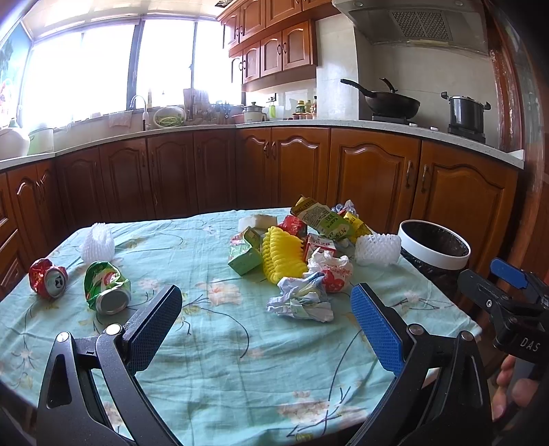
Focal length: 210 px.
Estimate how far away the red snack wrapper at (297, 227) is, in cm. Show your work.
Actual span ≈ 5.1 cm
Edges: (283, 220), (306, 232)
Apparent span = √((306 - 283)² + (232 - 220)²) = 26 px
Distance from the camera = focal length · actual span / apparent span = 210 · 5.1 / 26 = 41.2 cm
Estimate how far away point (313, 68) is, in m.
1.22
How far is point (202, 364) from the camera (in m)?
0.18
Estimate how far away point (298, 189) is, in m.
1.23
